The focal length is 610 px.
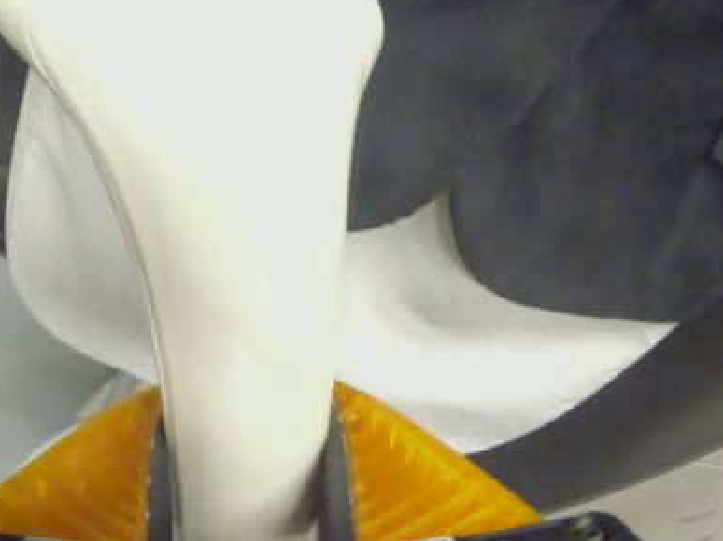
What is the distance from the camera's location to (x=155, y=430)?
119 mm

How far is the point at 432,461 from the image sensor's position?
0.115 meters

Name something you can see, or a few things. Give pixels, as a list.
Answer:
- white garment steamer (195, 215)

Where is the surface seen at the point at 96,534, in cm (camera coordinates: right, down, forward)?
(-3.9, 5.0, 8.3)

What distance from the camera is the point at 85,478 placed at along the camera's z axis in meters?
0.098

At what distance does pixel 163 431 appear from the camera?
4.67 inches

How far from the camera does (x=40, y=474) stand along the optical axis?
96mm

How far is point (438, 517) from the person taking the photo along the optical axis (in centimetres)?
9.6

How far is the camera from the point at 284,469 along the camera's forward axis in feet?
0.370

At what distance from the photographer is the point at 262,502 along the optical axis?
0.362 feet
